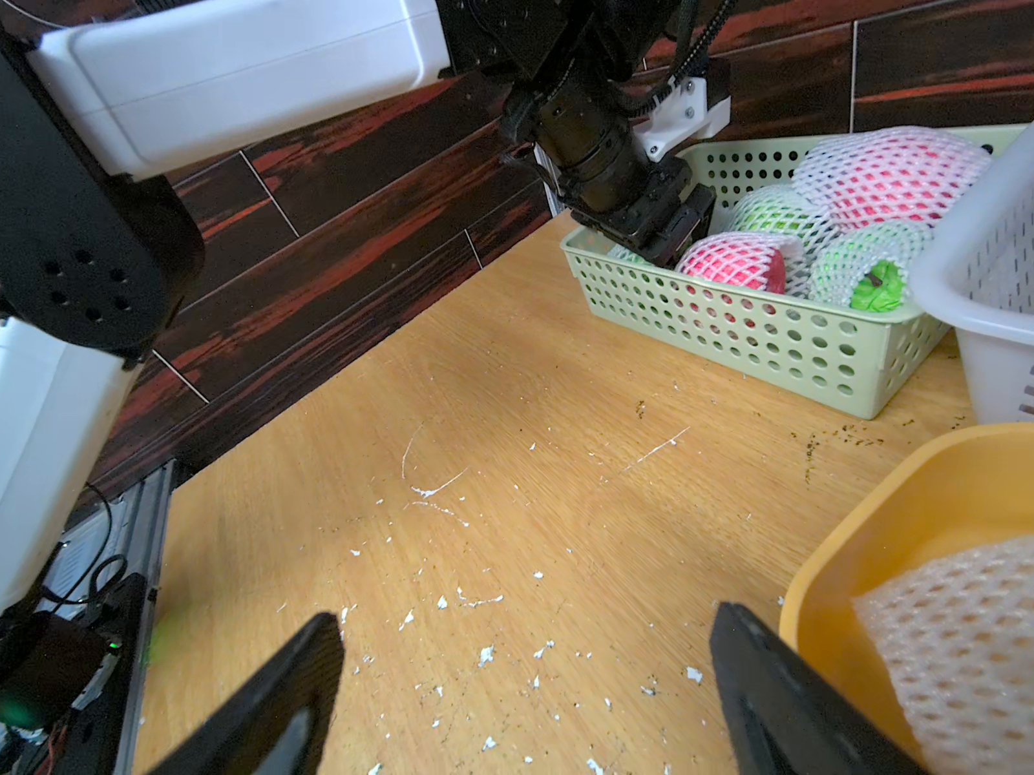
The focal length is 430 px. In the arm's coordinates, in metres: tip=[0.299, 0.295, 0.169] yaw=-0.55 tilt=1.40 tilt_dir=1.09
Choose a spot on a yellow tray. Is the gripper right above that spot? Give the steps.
Yellow tray: at (996, 482)
Spot straight below the gripper: below the image
Gap right in the image: about 0.176 m
Gap up in the image: about 0.083 m
Image right, in the arm's axes = (cos(yaw), sin(yaw)) = (cos(-0.55), sin(-0.55)) = (0.853, -0.523)
Image up, in the arm's axes = (-sin(yaw), cos(yaw)) = (0.523, 0.853)
Move = gap right * image right + gap up * image up = 0.176 * (0.853, -0.523) + 0.083 * (0.523, 0.853) = (0.194, -0.021) m
Target = tip + move = (0.299, 0.295) + (0.194, -0.021) = (0.493, 0.274) m
Distance to move = sqrt(0.194^2 + (-0.021)^2) = 0.195 m
Lined up (within 0.02 m)? 0.195 >= 0.02, so no
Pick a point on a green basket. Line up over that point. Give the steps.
Green basket: at (841, 356)
Spot straight below the gripper: below the image
Gap right in the image: about 0.161 m
Gap up in the image: about 0.172 m
Image right, in the arm's axes = (cos(yaw), sin(yaw)) = (cos(-0.55), sin(-0.55)) = (0.853, -0.523)
Image up, in the arm's axes = (-sin(yaw), cos(yaw)) = (0.523, 0.853)
Move = gap right * image right + gap up * image up = 0.161 * (0.853, -0.523) + 0.172 * (0.523, 0.853) = (0.227, 0.063) m
Target = tip + move = (0.299, 0.295) + (0.227, 0.063) = (0.526, 0.358) m
Distance to move = sqrt(0.227^2 + 0.063^2) = 0.236 m
Lined up before moving (within 0.02 m)? 0.236 >= 0.02, so no
